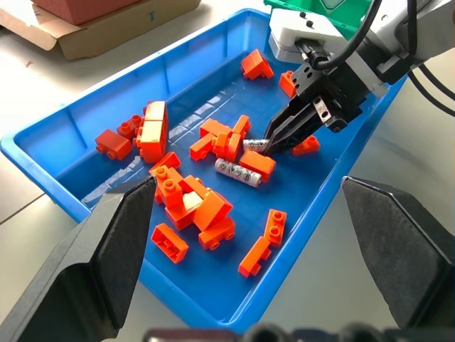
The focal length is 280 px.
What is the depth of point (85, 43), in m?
0.364
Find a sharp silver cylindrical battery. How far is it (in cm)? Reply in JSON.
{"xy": [226, 167], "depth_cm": 25.9}
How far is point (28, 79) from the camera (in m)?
0.348
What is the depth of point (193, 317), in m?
0.143
